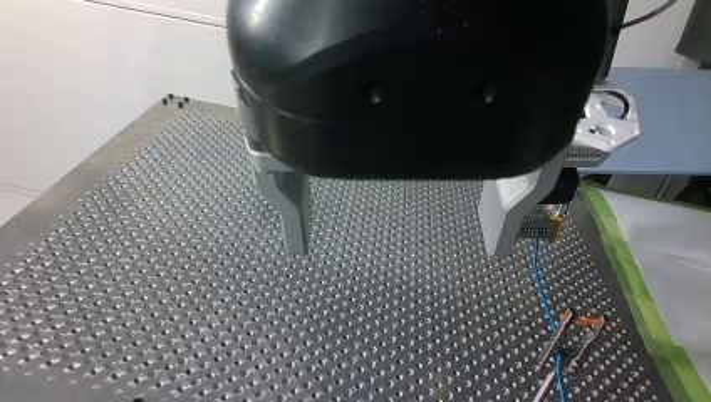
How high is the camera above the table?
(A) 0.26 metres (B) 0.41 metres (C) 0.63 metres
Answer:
(B)
